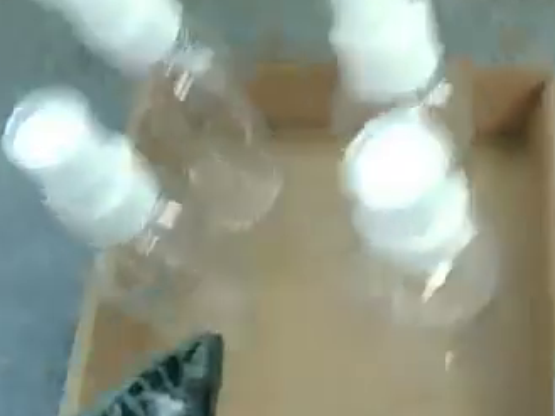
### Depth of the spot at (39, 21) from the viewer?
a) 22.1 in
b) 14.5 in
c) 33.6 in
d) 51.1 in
b)

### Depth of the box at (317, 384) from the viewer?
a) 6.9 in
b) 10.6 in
b)

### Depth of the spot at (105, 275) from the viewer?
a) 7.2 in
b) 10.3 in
b)

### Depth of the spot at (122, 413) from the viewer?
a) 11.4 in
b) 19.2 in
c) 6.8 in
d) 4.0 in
d)

